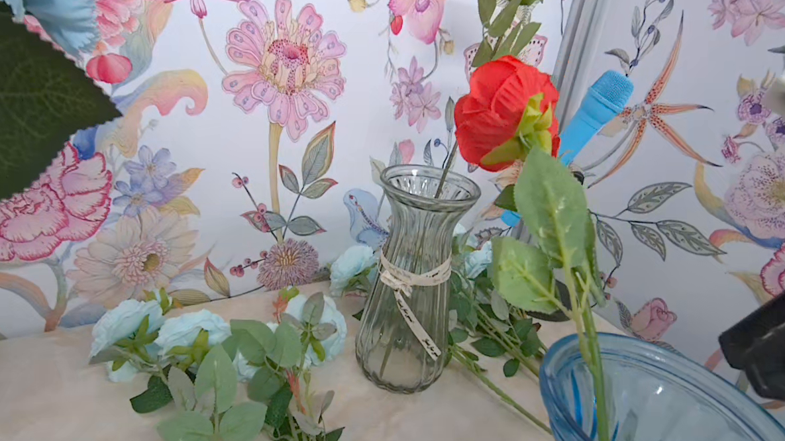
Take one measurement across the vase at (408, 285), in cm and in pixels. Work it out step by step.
Real size ≈ 22.2 cm
Edges: (387, 388), (434, 167)
Apparent size = sqrt((434 - 387)^2 + (388 - 167)^2) = 226 px
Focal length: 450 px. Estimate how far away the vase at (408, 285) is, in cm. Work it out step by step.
Depth = focal length * real size / apparent size = 450 * 22.2 / 226 = 44.2 cm
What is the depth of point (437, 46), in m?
0.617
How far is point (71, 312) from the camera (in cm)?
50.8
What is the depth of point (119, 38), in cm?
43.2
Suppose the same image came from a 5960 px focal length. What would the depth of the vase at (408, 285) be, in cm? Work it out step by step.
Depth = focal length * real size / apparent size = 5960 * 22.2 / 226 = 585.5 cm
